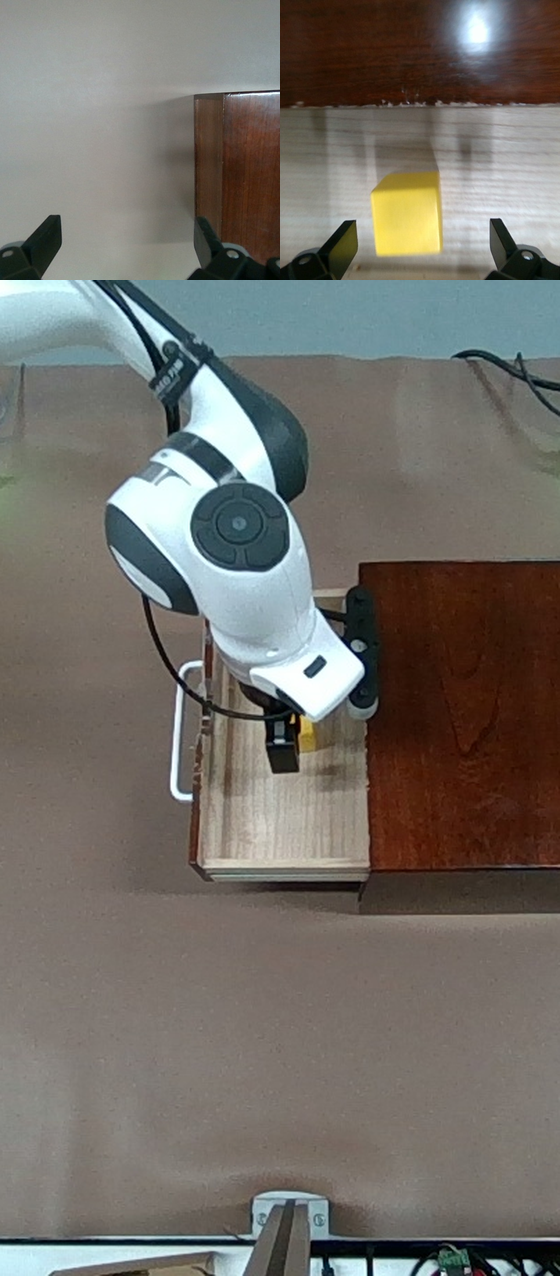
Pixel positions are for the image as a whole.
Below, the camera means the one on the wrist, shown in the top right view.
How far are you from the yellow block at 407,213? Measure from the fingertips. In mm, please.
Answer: The gap is 25 millimetres.
